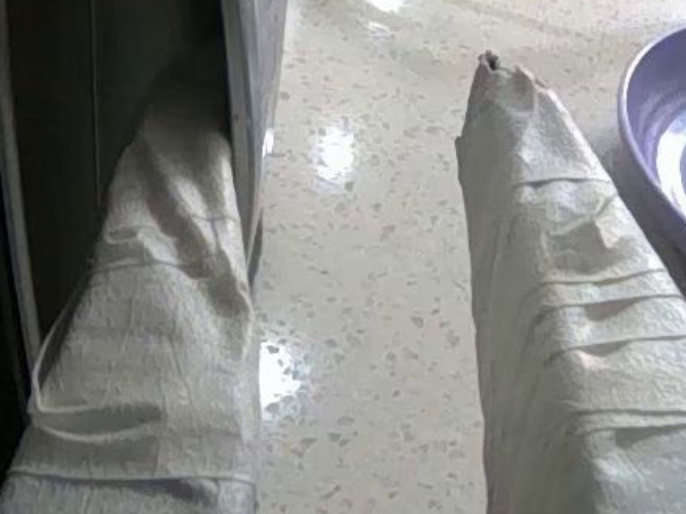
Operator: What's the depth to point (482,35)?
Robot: About 17.4 inches from the camera.
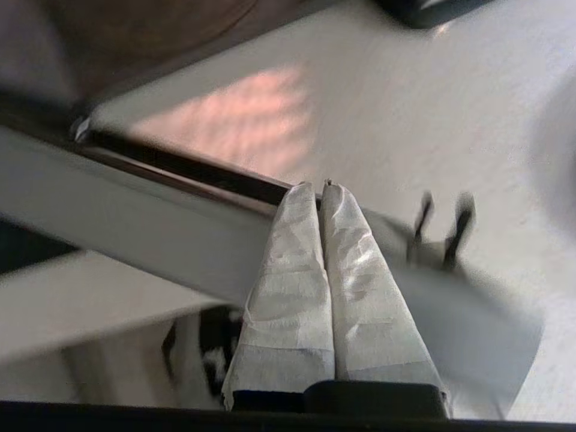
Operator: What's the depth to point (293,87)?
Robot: About 16.0 inches from the camera.
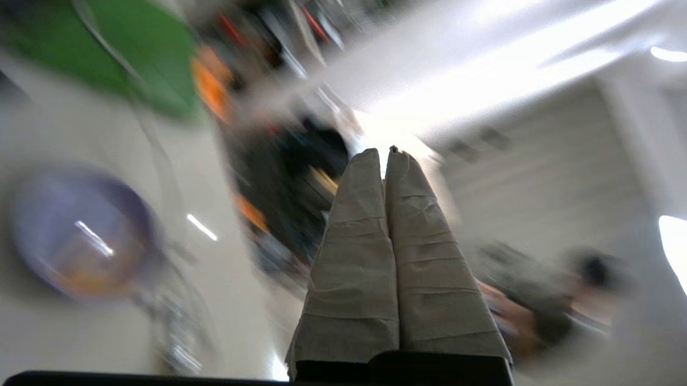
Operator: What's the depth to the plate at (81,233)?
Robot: About 22.9 inches from the camera.
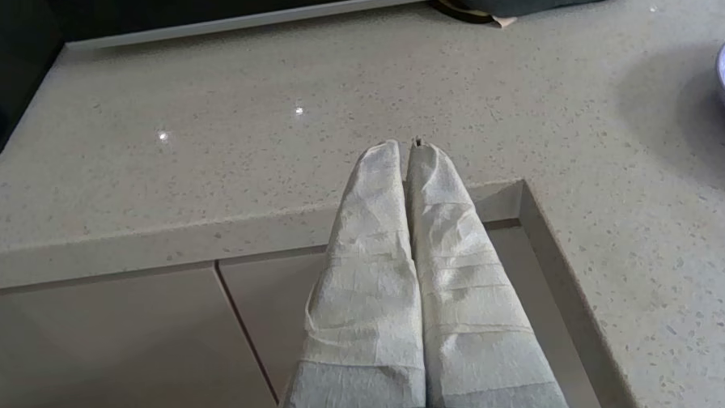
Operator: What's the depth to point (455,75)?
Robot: About 16.7 inches from the camera.
